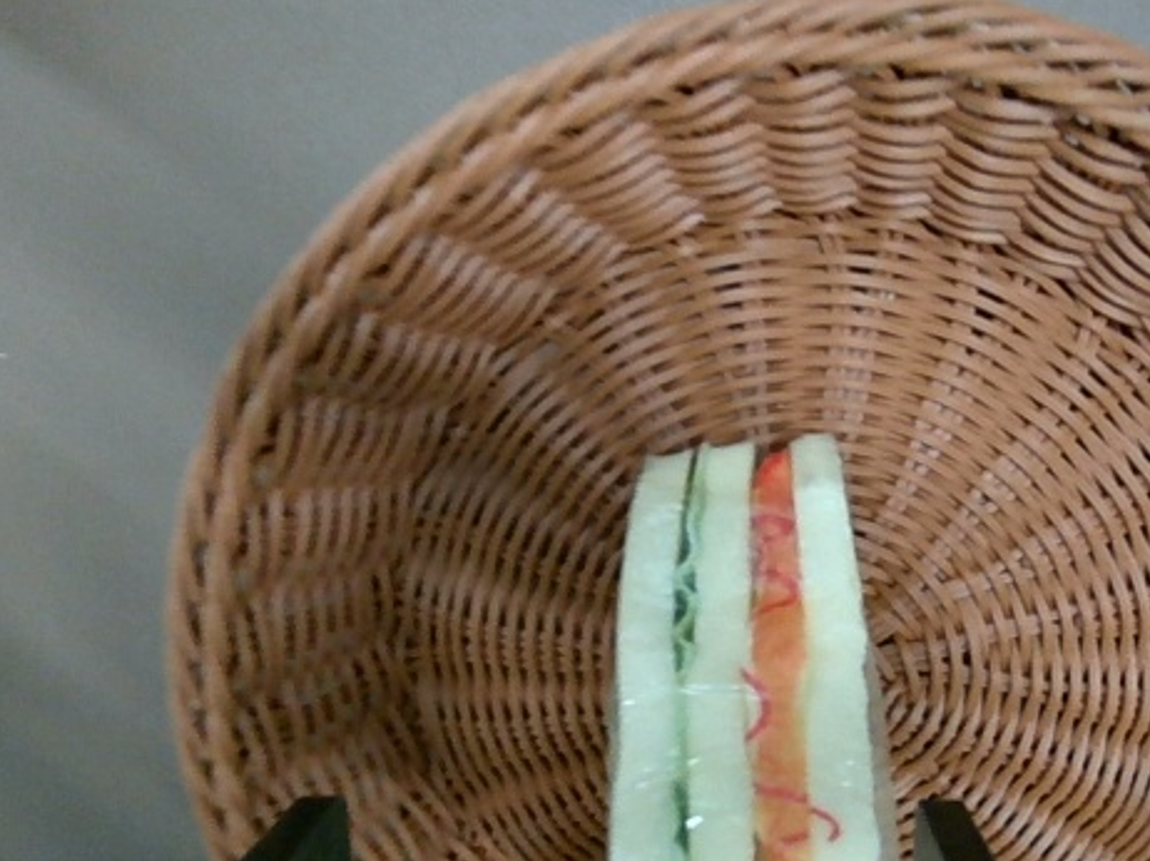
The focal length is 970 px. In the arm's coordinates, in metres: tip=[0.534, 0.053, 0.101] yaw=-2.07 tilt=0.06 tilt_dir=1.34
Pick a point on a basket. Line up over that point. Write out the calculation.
Basket: at (1103, 394)
Going straight down, the gripper lands at: (654, 756)
Gap right in the image ~ 0.102 m
Gap up in the image ~ 0.064 m
Image right, in the arm's axes = (cos(yaw), sin(yaw)) = (cos(-2.07), sin(-2.07)) = (-0.479, -0.878)
Image up, in the arm's axes = (-sin(yaw), cos(yaw)) = (0.878, -0.479)
Move = gap right * image right + gap up * image up = 0.102 * (-0.479, -0.878) + 0.064 * (0.878, -0.479) = (0.007, -0.120) m
New position = tip + move = (0.534, 0.053) + (0.007, -0.120) = (0.541, -0.067) m
Distance to move = sqrt(0.007**2 + (-0.120)**2) = 0.120 m
Lined up before moving (within 0.02 m)? 0.120 >= 0.02, so no
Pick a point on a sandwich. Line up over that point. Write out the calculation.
Sandwich: at (740, 767)
Going straight down, the gripper lands at: (654, 756)
Gap right in the image ~ 0.017 m
Gap up in the image ~ -0.001 m
Image right, in the arm's axes = (cos(yaw), sin(yaw)) = (cos(-2.07), sin(-2.07)) = (-0.479, -0.878)
Image up, in the arm's axes = (-sin(yaw), cos(yaw)) = (0.878, -0.479)
Move = gap right * image right + gap up * image up = 0.017 * (-0.479, -0.878) + (-0.001) * (0.878, -0.479) = (-0.009, -0.014) m
New position = tip + move = (0.534, 0.053) + (-0.009, -0.014) = (0.525, 0.039) m
Distance to move = sqrt((-0.009)**2 + (-0.014)**2) = 0.017 m
Lined up before moving (within 0.02 m)? 0.017 < 0.02, so yes
